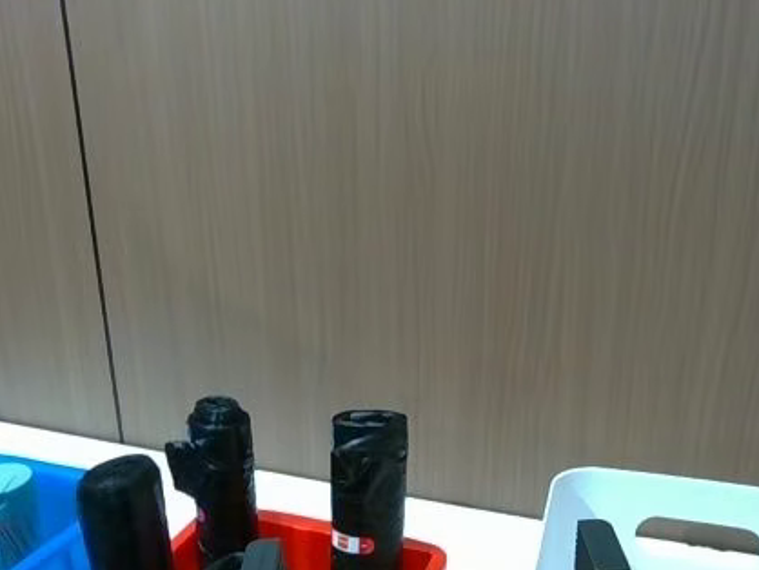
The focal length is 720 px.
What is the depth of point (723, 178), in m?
0.497
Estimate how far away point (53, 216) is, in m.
0.681
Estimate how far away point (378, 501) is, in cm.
42.0
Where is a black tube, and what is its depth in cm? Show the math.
Location: (371, 440)
Edges: (332, 540), (400, 543)
Size in the image = sqrt((400 - 332)^2 + (543 - 540)^2) = 68 px
Actual size ≈ 4.0 cm
Depth = focal length * actual size / size in the image = 720 * 4.0 / 68 = 42.4 cm
